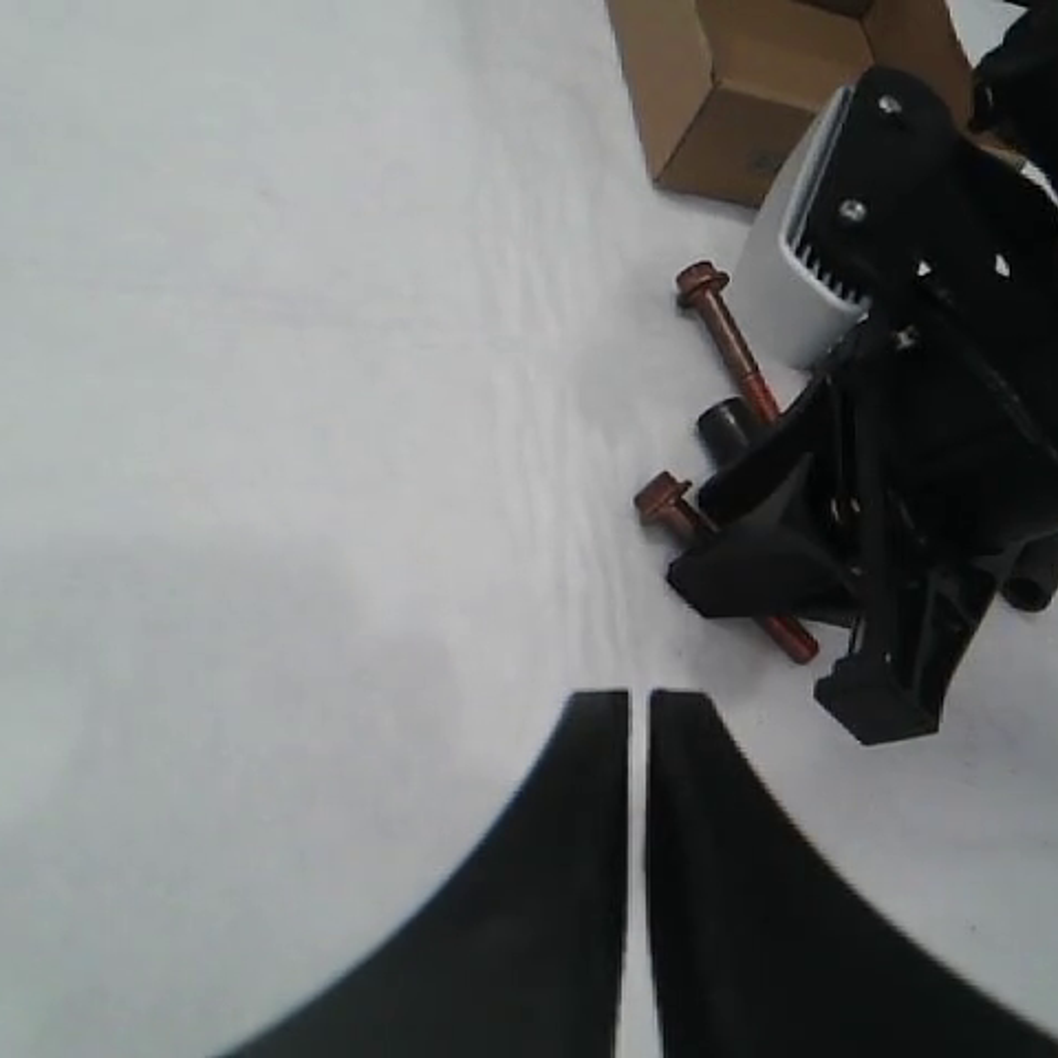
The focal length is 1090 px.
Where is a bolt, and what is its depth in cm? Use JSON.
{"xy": [704, 281], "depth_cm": 40.2}
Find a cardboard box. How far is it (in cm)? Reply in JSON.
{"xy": [713, 137], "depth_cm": 41.4}
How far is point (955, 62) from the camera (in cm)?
49.3
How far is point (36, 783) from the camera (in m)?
0.253
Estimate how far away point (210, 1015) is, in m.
0.245
